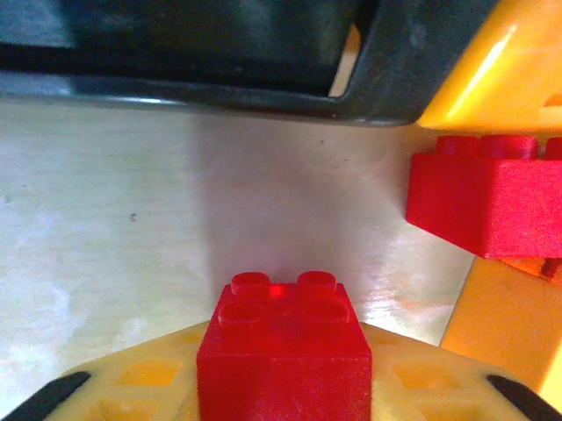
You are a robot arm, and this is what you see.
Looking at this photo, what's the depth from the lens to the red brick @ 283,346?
6.5 cm
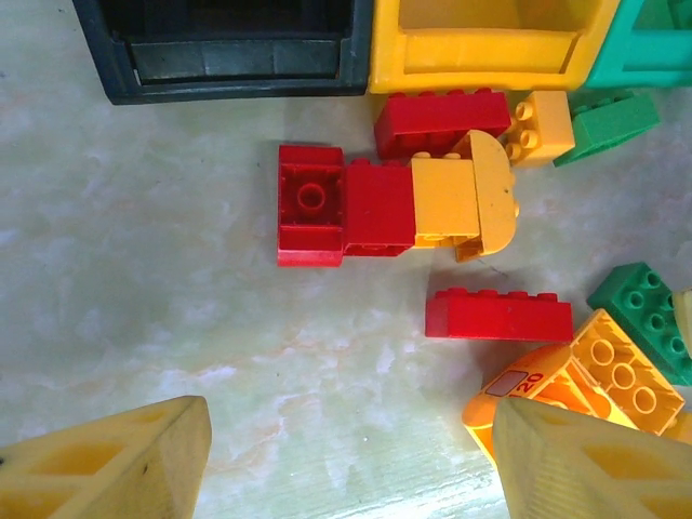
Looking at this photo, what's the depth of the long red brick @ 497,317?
19.8 cm
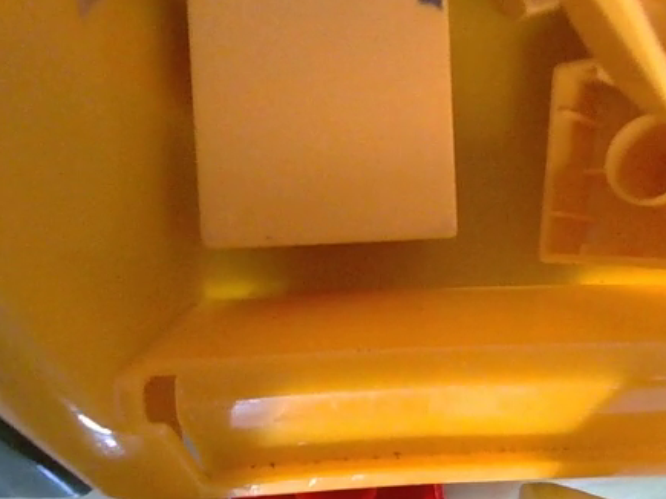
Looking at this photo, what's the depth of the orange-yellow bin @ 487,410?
6.6 cm
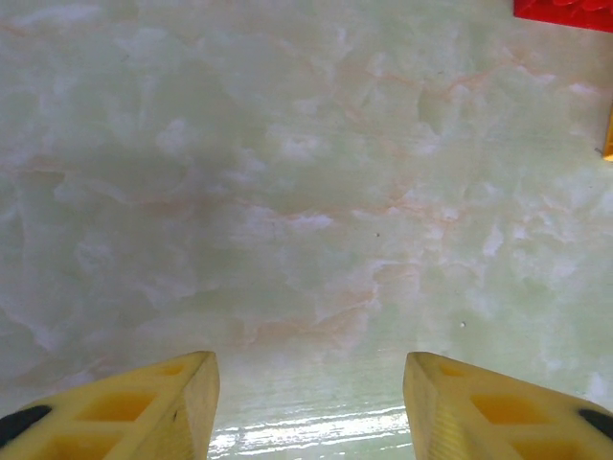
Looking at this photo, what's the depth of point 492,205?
16.9 cm
